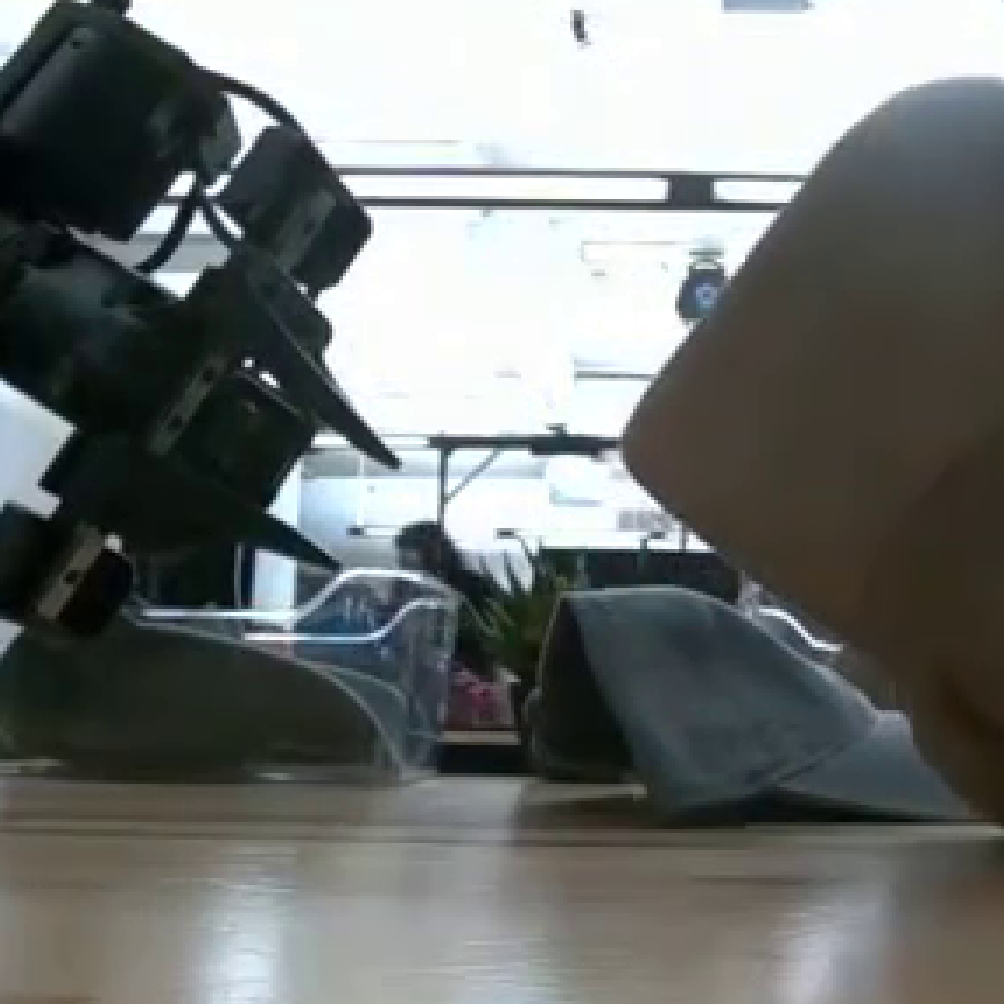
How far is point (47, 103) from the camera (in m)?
0.398
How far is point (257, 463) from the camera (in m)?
0.445
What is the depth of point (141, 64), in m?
0.405
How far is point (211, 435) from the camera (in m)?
0.428
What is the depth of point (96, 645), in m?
0.395
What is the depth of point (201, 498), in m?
0.351
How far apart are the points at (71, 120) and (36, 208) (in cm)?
5.4
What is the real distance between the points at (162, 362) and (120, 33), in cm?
12.9
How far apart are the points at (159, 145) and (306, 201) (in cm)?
7.8
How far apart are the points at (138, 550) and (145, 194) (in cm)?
13.4
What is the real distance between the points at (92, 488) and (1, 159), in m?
0.154
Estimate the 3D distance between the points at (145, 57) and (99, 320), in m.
0.112
